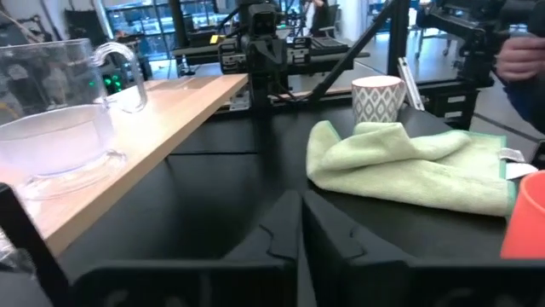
1. Range to pixel (314, 204)? Reply in plain English.
By my estimate, pixel (314, 204) is 0.091 meters from the camera.
2. How far apart are pixel (295, 225) and pixel (58, 43) in real space, point to point? Reply in plain English.
Measured point to point, pixel (295, 225) and pixel (58, 43) are 0.162 meters apart.
3. What distance separates pixel (338, 201) from pixel (408, 195)? Reply in plain English.
Pixel (338, 201) and pixel (408, 195) sit about 0.086 meters from each other.
4. depth of pixel (408, 195)
Reply in plain English.
The camera depth at pixel (408, 195) is 0.343 meters.
